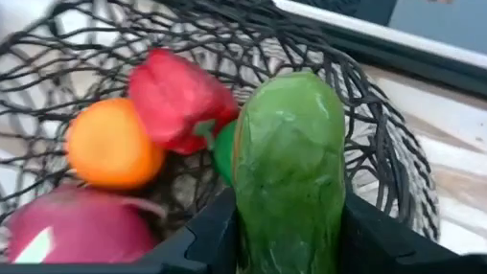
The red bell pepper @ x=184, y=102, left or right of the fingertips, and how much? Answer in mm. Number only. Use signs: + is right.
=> -57
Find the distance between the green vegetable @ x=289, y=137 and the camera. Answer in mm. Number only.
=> 79
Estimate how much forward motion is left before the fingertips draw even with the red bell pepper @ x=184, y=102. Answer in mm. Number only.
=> 131
